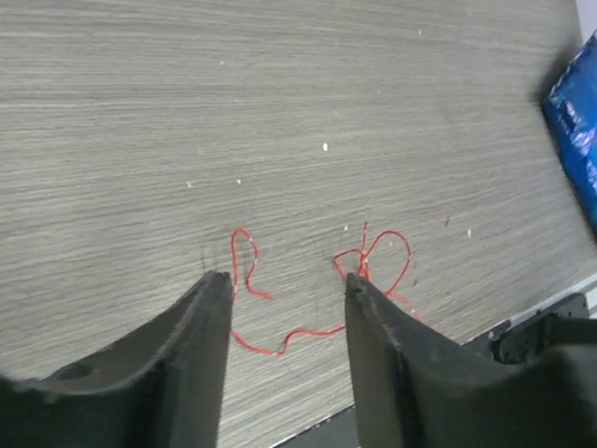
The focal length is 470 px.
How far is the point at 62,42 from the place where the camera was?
248mm

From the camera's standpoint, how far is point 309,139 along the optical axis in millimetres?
342

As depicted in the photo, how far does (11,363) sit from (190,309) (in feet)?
0.533

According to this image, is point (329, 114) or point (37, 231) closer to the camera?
point (37, 231)

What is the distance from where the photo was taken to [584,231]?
23.53 inches

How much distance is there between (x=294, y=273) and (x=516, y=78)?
38.2 centimetres

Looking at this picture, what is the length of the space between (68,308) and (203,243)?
8.2 cm

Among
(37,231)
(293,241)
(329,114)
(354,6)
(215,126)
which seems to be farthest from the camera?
(354,6)

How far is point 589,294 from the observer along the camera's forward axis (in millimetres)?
590

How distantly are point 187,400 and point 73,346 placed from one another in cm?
17.0

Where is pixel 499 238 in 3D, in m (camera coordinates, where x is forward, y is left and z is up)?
(0.478, -0.204, -0.015)

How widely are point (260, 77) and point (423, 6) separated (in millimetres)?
213

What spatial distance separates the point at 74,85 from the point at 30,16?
0.128 ft

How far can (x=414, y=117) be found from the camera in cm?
41.6

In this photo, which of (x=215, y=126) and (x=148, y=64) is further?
(x=215, y=126)

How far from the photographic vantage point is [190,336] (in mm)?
96

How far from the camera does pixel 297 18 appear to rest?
347 millimetres

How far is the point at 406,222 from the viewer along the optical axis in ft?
1.297

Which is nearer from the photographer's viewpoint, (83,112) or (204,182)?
(83,112)

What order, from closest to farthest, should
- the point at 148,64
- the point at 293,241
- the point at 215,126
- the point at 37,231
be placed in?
the point at 37,231 → the point at 148,64 → the point at 215,126 → the point at 293,241

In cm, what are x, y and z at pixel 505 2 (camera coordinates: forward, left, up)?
(53.5, -23.6, 25.2)

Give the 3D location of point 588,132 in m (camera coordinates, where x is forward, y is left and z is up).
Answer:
(0.552, -0.341, 0.108)

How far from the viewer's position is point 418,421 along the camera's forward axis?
68 millimetres
